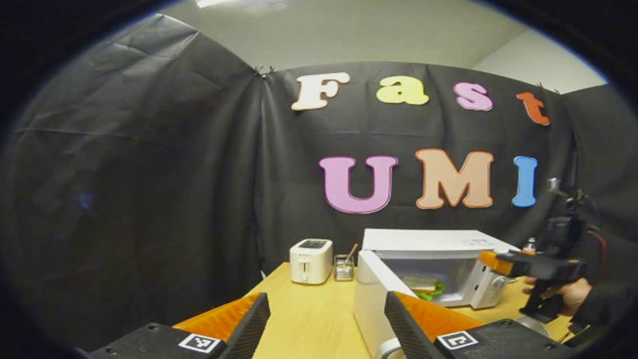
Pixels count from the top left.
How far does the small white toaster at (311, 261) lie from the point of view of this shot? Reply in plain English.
I'd say 26.1 in.
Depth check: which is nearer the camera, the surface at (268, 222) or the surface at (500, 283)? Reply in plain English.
It's the surface at (500, 283).
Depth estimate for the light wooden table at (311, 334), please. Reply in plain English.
16.5 in, roughly.
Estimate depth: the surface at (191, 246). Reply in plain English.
It's about 25.4 in away.
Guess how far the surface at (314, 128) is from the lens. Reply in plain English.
35.5 in from the camera.
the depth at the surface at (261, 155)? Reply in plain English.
Close to 37.0 in.
